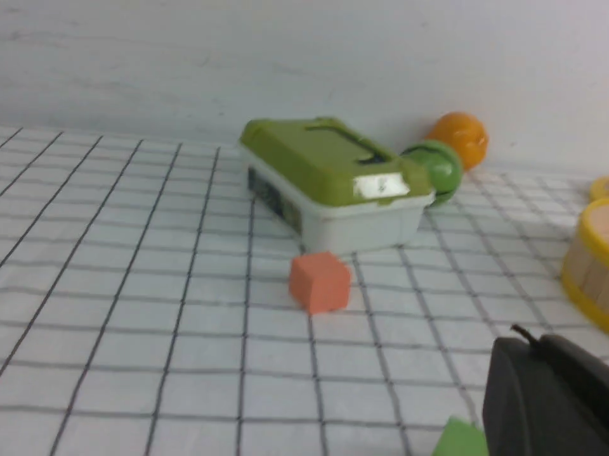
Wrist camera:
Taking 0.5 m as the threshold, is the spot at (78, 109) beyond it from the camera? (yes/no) yes
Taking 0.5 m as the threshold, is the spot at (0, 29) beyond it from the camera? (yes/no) yes
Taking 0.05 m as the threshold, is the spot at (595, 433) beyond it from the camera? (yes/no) yes
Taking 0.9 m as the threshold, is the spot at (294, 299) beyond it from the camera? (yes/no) no
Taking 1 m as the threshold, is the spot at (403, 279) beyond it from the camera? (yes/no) no
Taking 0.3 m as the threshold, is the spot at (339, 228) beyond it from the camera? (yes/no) yes
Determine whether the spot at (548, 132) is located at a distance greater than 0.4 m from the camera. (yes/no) yes
